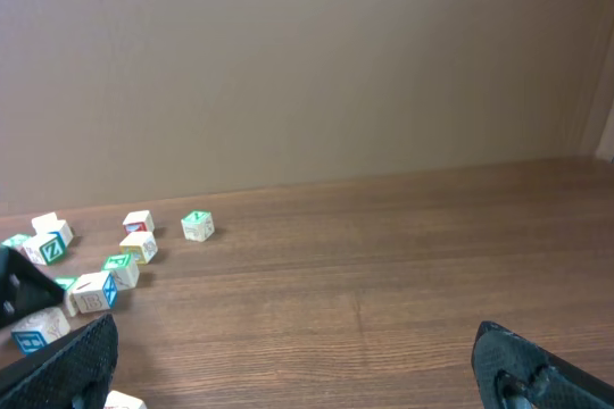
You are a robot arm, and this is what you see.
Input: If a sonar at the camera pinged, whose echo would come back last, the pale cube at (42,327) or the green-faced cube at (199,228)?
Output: the green-faced cube
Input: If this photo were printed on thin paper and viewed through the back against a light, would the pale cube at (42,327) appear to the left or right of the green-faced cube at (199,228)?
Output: right
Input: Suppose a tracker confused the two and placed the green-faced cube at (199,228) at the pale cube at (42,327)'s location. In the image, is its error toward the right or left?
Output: left
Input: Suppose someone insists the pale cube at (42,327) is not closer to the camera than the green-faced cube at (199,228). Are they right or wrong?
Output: wrong
